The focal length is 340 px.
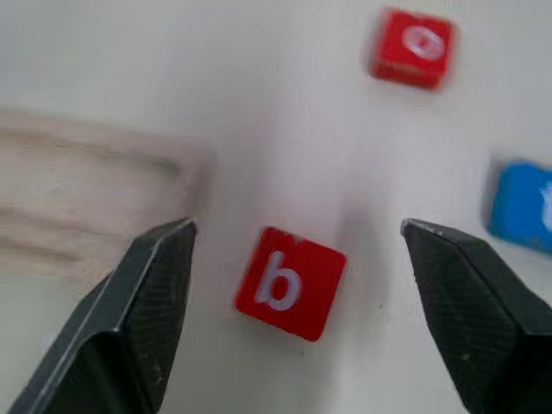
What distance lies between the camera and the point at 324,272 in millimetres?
113

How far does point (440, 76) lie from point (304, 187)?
69mm

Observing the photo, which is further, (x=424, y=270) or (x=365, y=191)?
(x=365, y=191)

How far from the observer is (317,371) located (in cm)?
10.8

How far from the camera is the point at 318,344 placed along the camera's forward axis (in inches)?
4.29

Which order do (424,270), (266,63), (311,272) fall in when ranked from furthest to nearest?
(266,63) > (311,272) > (424,270)

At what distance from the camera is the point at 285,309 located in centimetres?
10.9

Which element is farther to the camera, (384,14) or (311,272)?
(384,14)

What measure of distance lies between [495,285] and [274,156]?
3.30 inches

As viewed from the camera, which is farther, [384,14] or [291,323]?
[384,14]

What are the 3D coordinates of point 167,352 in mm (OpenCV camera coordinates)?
(-22, 31, 73)

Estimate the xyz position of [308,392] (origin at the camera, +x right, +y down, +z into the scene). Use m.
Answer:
(0.012, 0.058, 0.106)

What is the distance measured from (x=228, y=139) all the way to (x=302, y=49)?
50 millimetres

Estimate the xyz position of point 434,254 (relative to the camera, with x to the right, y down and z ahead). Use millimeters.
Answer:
(40, 12, 83)

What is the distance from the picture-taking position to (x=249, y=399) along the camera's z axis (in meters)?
0.104

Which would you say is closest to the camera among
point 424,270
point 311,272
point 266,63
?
point 424,270

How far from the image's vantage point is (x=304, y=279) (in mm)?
112

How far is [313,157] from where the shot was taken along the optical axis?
0.128 metres

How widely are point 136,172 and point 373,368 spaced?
105 mm

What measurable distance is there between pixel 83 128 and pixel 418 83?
0.132 m

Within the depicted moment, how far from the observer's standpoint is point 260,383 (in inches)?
4.17

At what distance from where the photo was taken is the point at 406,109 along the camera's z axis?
130mm

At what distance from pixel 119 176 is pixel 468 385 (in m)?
0.121
